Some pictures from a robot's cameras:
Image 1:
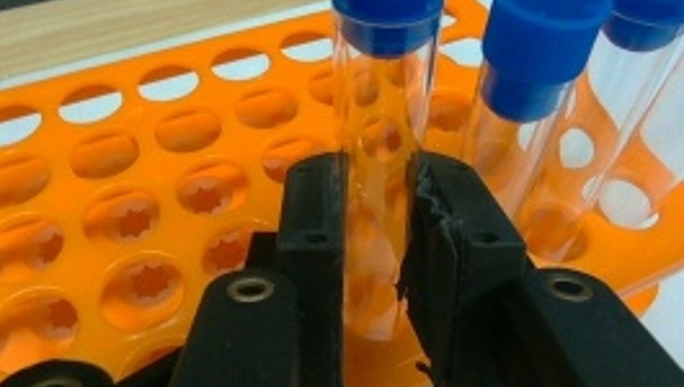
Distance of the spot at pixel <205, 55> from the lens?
17.1 centimeters
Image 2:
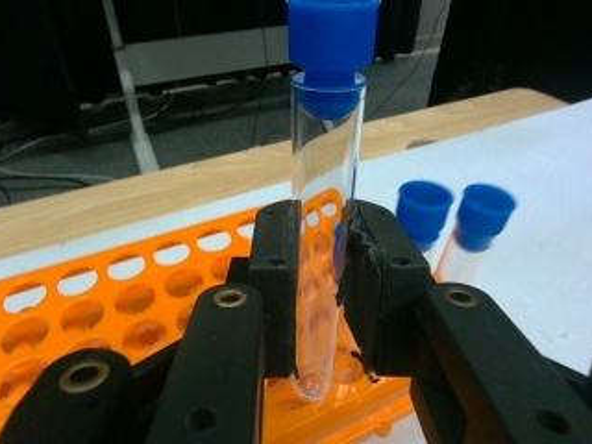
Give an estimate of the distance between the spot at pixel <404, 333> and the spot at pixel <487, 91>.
148.1 centimeters
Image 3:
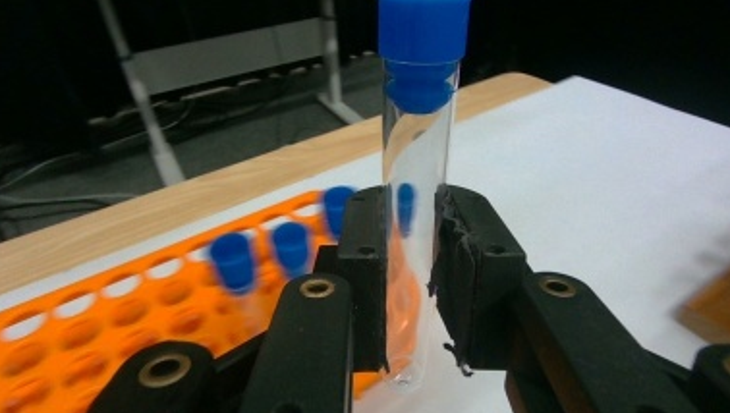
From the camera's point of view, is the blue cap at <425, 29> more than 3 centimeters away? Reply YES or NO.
YES
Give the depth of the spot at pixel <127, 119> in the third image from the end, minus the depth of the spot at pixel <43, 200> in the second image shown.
-19.0 centimeters
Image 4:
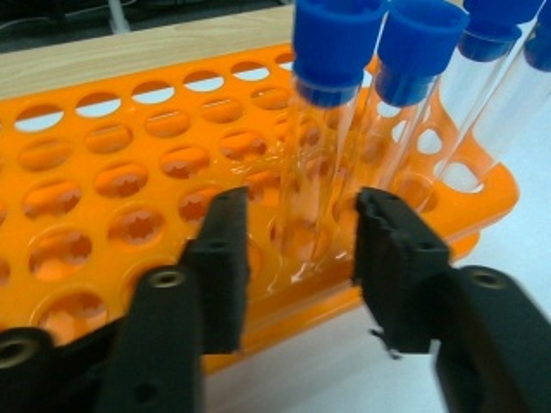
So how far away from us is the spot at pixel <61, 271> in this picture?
11.0 centimeters
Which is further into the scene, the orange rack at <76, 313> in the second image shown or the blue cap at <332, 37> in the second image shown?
the orange rack
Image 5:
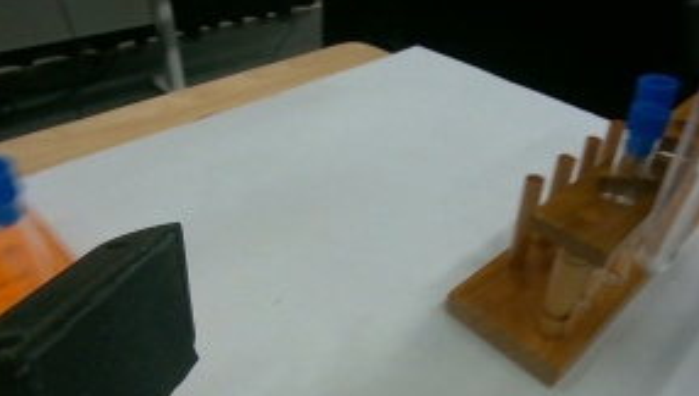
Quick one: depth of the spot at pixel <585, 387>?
24.1 centimeters
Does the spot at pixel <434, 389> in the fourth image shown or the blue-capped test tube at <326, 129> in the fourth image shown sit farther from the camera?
the spot at pixel <434, 389> in the fourth image shown
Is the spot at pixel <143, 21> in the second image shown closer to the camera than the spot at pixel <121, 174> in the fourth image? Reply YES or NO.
NO
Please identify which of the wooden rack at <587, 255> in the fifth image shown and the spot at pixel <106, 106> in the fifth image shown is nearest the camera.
the wooden rack at <587, 255> in the fifth image shown
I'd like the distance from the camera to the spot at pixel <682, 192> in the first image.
14.2 centimeters
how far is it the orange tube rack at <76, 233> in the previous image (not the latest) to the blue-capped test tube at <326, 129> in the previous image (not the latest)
8.5 centimeters
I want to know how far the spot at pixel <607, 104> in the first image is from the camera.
10.2 centimeters
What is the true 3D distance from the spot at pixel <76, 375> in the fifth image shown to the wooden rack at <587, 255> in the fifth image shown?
18.3 centimeters
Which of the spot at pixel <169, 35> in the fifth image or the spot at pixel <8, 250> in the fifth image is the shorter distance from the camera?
the spot at pixel <8, 250> in the fifth image
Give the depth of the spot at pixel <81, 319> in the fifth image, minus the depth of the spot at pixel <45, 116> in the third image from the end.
-134.2 centimeters
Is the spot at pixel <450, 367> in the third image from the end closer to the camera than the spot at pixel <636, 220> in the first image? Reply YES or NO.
NO
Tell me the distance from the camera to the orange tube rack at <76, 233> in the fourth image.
11.6 centimeters
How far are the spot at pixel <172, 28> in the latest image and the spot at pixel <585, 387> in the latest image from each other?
174.3 centimeters
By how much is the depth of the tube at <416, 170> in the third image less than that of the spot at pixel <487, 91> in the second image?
127.6 centimeters
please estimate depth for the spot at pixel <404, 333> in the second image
7.9 centimeters
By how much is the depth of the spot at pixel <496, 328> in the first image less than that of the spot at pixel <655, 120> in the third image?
37.4 centimeters
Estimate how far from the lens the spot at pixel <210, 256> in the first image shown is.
12.8 centimeters
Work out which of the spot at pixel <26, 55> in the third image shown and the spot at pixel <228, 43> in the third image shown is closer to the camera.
the spot at pixel <26, 55> in the third image shown
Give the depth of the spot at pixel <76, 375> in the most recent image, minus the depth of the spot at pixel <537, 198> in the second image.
-26.7 centimeters
